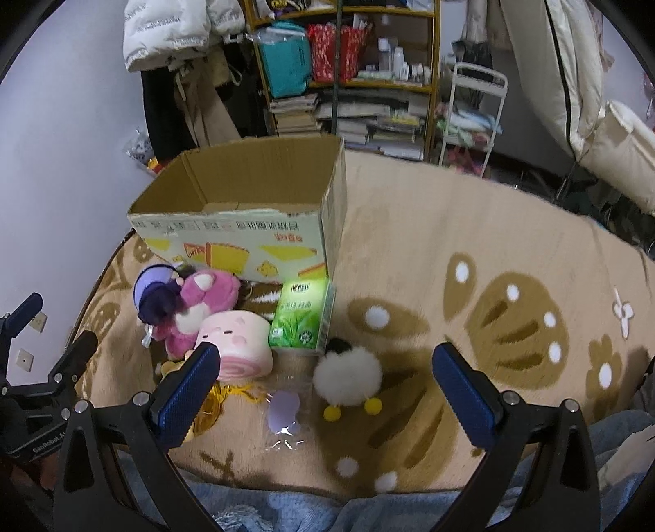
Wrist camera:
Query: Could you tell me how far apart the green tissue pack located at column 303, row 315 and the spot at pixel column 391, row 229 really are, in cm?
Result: Approx. 17.6 cm
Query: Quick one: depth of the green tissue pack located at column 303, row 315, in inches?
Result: Approx. 9.3 in
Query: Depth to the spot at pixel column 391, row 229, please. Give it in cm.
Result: Approx. 33.1 cm
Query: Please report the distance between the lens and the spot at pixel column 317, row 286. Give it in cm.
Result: Approx. 25.3 cm
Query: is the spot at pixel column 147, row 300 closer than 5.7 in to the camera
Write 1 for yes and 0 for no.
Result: 0
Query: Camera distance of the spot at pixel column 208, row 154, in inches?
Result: Approx. 12.2 in
